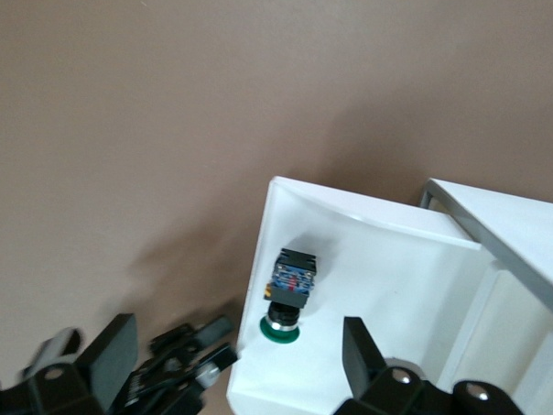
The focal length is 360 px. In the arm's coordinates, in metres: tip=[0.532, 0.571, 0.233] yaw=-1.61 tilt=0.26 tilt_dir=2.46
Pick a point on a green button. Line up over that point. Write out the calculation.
Green button: at (286, 291)
Going straight down, the gripper lands at: (281, 205)
Offset right in the picture ≈ 0.009 m
Offset up in the picture ≈ -0.067 m
Picture right, in the arm's axes = (cos(yaw), sin(yaw)) = (cos(-1.61), sin(-1.61)) = (-0.039, -0.999)
Picture up, in the arm's axes = (-sin(yaw), cos(yaw)) = (0.999, -0.039)
Move = offset right · picture right + offset up · picture up = 0.009 · (-0.039, -0.999) + (-0.067) · (0.999, -0.039) = (-0.067, -0.006) m
Goal = tip + move = (0.532, 0.571) + (-0.067, -0.006) = (0.465, 0.565) m
Length of the move = √((-0.067)² + (-0.006)²) = 0.067 m
Lined up before moving (within 0.02 m)? 0.067 ≥ 0.02, so no
